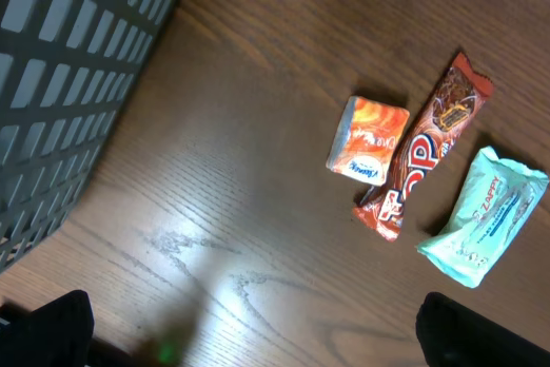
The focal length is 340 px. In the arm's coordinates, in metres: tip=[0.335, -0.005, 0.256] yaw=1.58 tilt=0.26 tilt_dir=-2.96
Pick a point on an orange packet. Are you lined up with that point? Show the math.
Orange packet: pixel (372, 122)
Going straight down, the gripper lands at: (263, 170)
Error right in the picture ~ 0.098 m
Error up in the picture ~ 0.050 m
Picture right, in the arm's axes = (cos(yaw), sin(yaw)) = (cos(1.58), sin(1.58)) = (-0.009, 1.000)
Picture up, in the arm's axes = (-sin(yaw), cos(yaw)) = (-1.000, -0.009)
Move = error right * picture right + error up * picture up = 0.098 * (-0.009, 1.000) + 0.050 * (-1.000, -0.009) = (-0.051, 0.098) m
Goal = tip + move = (0.335, -0.005) + (-0.051, 0.098) = (0.284, 0.093) m
Distance to move = sqrt((-0.051)**2 + 0.098**2) = 0.110 m
Lined up (within 0.02 m)? 0.110 >= 0.02, so no
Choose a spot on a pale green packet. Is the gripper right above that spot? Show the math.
Pale green packet: pixel (504, 188)
Going straight down, the gripper lands at: (263, 170)
Error right in the picture ~ 0.219 m
Error up in the picture ~ -0.006 m
Picture right, in the arm's axes = (cos(yaw), sin(yaw)) = (cos(1.58), sin(1.58)) = (-0.009, 1.000)
Picture up, in the arm's axes = (-sin(yaw), cos(yaw)) = (-1.000, -0.009)
Move = error right * picture right + error up * picture up = 0.219 * (-0.009, 1.000) + (-0.006) * (-1.000, -0.009) = (0.004, 0.219) m
Goal = tip + move = (0.335, -0.005) + (0.004, 0.219) = (0.339, 0.214) m
Distance to move = sqrt(0.004**2 + 0.219**2) = 0.219 m
Lined up (within 0.02 m)? 0.219 >= 0.02, so no
